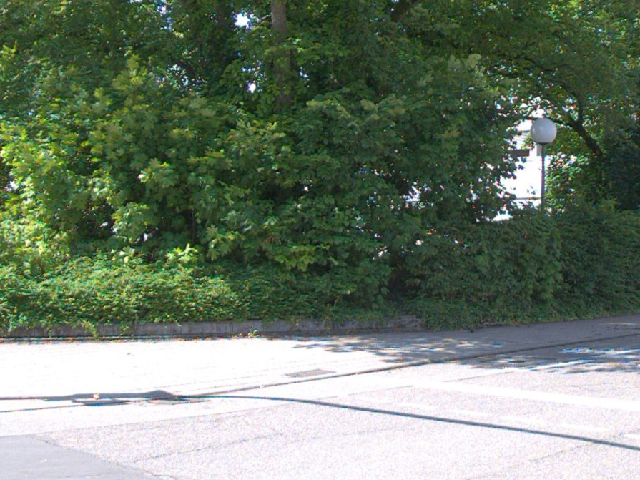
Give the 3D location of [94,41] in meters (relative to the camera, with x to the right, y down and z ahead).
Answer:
(-4.52, -3.79, 23.36)

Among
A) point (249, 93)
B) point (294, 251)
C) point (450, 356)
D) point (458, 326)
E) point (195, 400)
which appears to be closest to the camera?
point (195, 400)

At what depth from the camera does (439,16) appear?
2196cm

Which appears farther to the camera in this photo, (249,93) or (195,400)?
(249,93)

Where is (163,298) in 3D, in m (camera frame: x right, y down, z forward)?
(-2.40, 0.86, 17.82)

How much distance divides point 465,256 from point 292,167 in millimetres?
3664

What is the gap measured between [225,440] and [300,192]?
1144 centimetres

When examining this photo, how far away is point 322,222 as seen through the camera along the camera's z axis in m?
18.9

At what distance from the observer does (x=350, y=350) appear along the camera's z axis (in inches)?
645

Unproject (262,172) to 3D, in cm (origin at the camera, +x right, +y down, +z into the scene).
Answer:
(-97, -108, 1955)

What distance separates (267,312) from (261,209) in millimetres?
1627

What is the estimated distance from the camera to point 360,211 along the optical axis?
19201 millimetres

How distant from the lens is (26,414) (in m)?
11.1

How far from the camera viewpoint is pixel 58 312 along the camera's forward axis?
17460 mm

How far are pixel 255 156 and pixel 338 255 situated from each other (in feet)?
7.13

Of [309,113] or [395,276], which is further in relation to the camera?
[395,276]

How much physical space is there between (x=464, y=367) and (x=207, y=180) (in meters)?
5.70

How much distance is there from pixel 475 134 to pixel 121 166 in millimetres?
6324

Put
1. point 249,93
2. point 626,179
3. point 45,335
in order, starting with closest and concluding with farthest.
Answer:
1. point 45,335
2. point 249,93
3. point 626,179

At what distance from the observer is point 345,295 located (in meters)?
20.0

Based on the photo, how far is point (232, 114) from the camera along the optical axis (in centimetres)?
1957

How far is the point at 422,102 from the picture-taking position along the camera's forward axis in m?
18.8

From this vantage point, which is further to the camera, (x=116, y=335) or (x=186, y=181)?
(x=186, y=181)
